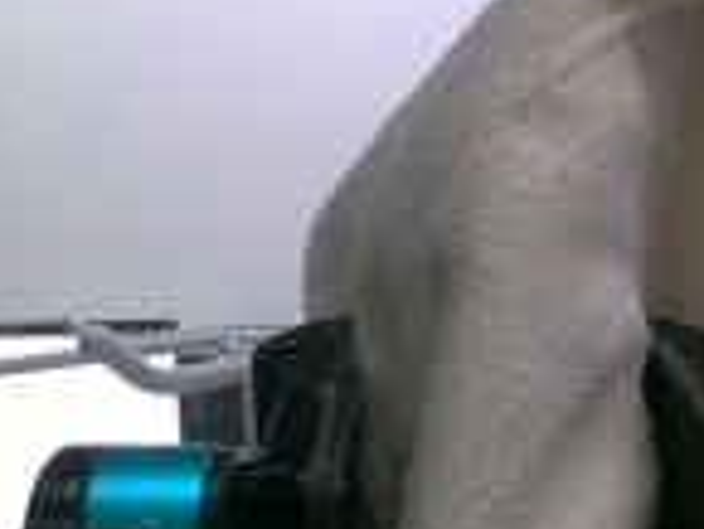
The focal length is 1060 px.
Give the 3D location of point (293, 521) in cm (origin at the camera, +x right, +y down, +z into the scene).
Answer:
(-0.4, 2.0, 7.9)

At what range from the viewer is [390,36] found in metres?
3.524

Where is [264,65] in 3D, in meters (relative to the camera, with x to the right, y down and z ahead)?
(-0.266, -0.609, 3.349)

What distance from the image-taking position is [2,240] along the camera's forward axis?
3022 mm

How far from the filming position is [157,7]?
3237mm

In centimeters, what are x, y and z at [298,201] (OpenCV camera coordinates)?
(-16.4, -19.2, 336.7)

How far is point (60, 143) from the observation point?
310.4cm

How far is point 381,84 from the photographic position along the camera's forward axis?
3.497 m

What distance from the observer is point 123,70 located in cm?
318.6

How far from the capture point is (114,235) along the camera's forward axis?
10.309ft

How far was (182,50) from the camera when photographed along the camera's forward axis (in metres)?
3.257

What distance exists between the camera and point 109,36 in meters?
3.178
